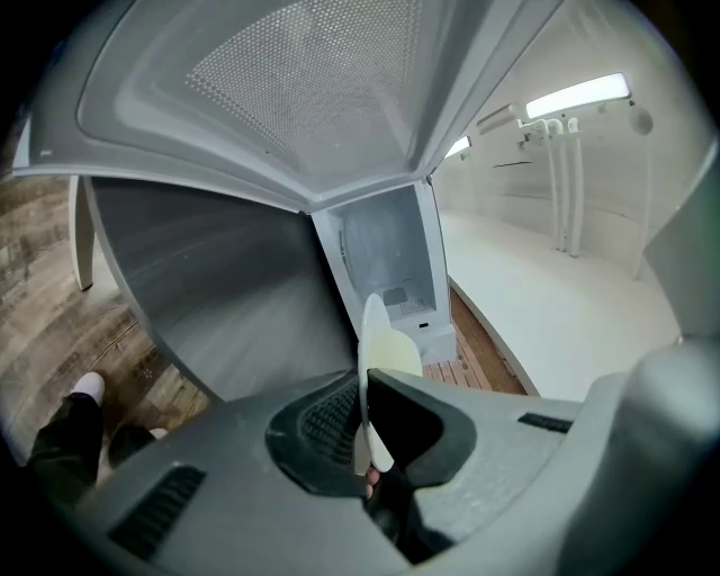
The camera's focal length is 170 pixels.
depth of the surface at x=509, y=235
180.4 centimeters
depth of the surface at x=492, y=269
132.9 centimeters
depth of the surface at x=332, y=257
34.7 centimeters
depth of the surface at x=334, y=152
14.7 centimeters
